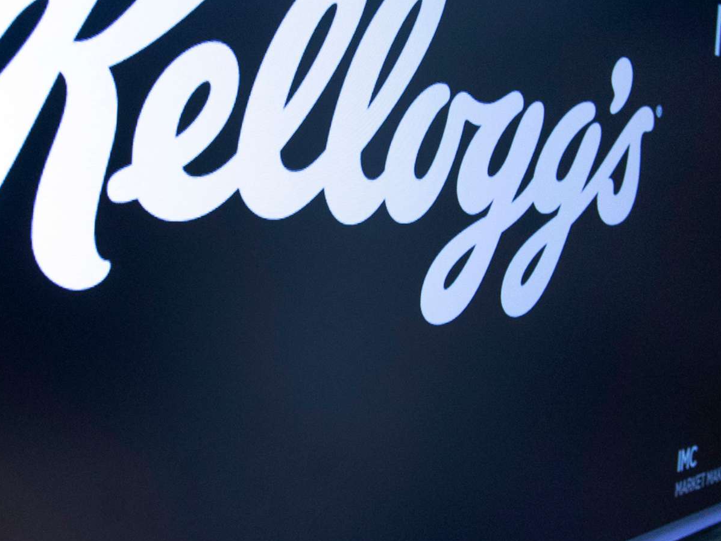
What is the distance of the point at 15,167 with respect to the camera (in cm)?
77

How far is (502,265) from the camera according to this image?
122 cm

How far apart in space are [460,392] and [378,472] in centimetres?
15

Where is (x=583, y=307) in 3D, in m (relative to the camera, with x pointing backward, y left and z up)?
(-1.34, -0.27, -0.05)

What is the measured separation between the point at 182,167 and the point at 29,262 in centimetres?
15

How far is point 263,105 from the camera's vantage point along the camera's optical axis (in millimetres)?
936

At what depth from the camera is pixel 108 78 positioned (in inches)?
32.1

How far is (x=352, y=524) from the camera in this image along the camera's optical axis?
1.02m

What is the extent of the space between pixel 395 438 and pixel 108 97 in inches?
17.5

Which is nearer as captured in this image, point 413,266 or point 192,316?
point 192,316

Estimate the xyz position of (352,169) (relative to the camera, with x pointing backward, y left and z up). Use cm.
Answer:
(-103, 1, 10)

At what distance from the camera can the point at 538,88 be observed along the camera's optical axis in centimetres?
123

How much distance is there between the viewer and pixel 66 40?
785 millimetres

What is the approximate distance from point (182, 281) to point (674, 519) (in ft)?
3.13

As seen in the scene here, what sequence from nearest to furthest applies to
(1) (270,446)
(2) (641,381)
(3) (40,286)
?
(3) (40,286) → (1) (270,446) → (2) (641,381)

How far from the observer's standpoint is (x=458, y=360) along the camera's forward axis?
3.80ft

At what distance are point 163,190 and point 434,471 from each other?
43 cm

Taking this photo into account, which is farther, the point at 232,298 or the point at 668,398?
the point at 668,398

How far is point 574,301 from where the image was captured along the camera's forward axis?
52.3 inches

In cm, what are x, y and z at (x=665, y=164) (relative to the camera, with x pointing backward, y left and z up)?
(-147, -41, 14)

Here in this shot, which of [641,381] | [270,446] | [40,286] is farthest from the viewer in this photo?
[641,381]

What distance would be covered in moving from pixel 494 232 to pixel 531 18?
0.24 m

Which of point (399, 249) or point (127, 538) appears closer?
point (127, 538)
